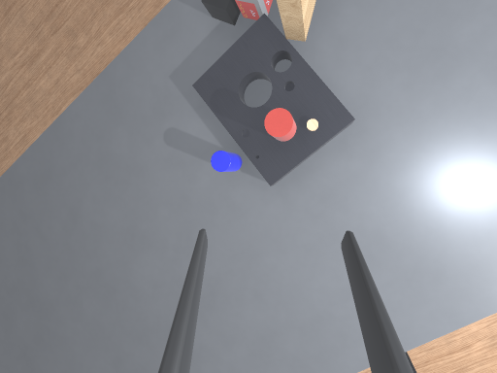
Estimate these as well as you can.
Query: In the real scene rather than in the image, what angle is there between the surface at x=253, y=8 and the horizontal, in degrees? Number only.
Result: 90
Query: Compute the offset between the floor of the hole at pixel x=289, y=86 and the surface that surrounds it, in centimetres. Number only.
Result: 0.8
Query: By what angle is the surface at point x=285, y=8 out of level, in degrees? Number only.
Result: 90
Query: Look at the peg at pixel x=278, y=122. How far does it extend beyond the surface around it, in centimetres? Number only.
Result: 4.5
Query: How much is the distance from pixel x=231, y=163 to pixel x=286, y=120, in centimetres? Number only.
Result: 9.2
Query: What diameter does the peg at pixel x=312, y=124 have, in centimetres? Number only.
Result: 1.4
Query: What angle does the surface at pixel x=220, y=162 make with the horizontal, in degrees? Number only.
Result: 0
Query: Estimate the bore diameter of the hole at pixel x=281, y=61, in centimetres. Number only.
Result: 2.7
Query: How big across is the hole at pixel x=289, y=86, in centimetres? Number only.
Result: 1.3
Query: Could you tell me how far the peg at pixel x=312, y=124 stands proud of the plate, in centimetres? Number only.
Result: 0.6
